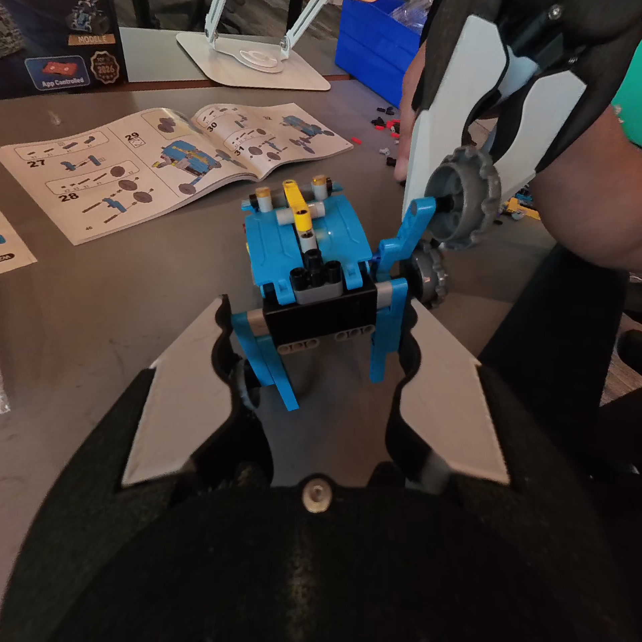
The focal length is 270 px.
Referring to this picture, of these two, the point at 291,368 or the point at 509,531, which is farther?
the point at 291,368

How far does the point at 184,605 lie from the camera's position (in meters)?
0.04

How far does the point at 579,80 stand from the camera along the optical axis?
12.6 cm

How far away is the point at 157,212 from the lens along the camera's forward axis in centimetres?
24.1

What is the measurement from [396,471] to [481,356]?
0.767ft

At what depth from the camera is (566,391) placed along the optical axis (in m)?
0.24

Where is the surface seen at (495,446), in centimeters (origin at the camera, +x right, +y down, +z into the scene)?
(4.2, 3.0, 6.4)

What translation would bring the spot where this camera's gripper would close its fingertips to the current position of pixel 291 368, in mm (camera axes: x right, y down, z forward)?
(-22, 51, 51)

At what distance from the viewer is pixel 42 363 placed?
0.16m

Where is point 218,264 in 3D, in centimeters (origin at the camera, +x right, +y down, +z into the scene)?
(-8.9, -4.9, 23.4)

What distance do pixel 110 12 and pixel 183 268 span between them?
0.30m

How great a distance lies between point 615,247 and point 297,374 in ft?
1.24

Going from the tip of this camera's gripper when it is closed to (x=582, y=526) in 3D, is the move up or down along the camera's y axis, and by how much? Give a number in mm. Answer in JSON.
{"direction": "down", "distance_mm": 53}

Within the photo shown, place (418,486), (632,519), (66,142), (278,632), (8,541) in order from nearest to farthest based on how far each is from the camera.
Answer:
(278,632)
(418,486)
(8,541)
(632,519)
(66,142)

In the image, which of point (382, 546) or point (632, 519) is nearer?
point (382, 546)

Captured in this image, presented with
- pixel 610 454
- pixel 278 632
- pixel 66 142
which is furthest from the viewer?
pixel 66 142

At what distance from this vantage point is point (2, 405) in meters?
0.14

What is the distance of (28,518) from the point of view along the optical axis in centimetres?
13.0

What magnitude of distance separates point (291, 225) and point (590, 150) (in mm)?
302

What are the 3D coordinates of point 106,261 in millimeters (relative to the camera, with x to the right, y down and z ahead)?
(-166, -46, 208)

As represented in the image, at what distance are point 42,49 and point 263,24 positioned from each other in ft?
10.81

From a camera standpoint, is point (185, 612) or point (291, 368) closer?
point (185, 612)

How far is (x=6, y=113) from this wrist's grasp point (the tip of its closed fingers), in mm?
365

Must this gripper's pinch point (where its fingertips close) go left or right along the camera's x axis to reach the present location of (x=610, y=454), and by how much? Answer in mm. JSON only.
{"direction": "right", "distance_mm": 234}

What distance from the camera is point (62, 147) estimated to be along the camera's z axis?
0.820ft

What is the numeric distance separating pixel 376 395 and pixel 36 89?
0.45m

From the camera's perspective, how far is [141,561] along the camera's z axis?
0.04 metres
